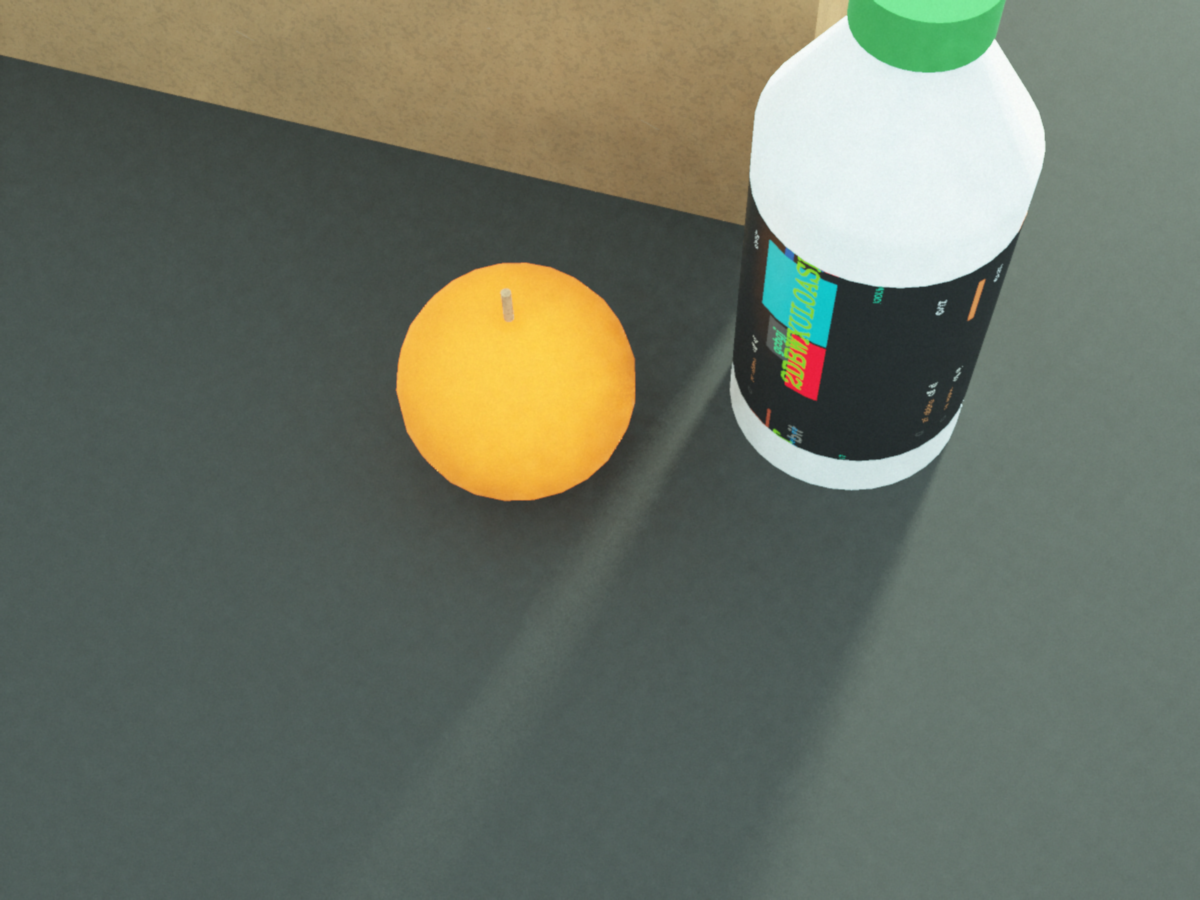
Distance of the spot at pixel 844,6 from the lens? 44.0 cm
is the spot at pixel 1010,138 behind the spot at pixel 741,232 depth-wise no
What's the camera depth reading for the bottle @ 878,237? 31.8 cm
Can you measure the bottle @ 878,237 to the spot at pixel 1010,138? 3.4 cm
depth of the spot at pixel 100,533 40.5 cm
